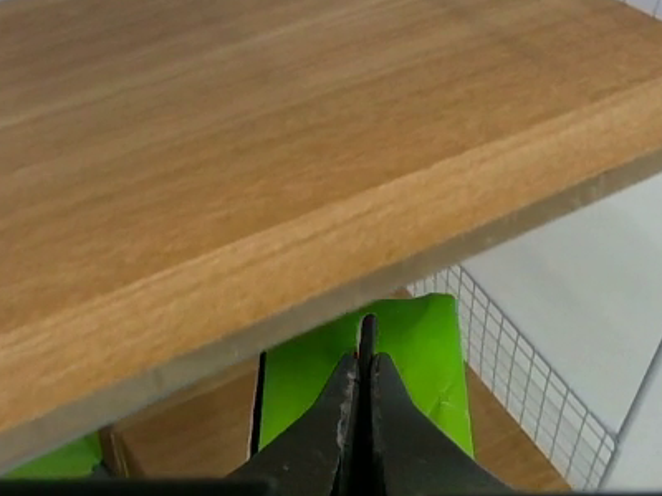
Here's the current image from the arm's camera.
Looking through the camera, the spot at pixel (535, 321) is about 0.427 meters away.
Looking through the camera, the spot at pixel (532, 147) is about 0.146 meters away.
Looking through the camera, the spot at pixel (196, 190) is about 0.147 meters away.
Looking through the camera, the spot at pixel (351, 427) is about 0.099 meters away.
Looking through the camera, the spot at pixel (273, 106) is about 0.169 meters away.
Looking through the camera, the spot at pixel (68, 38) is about 0.212 meters away.
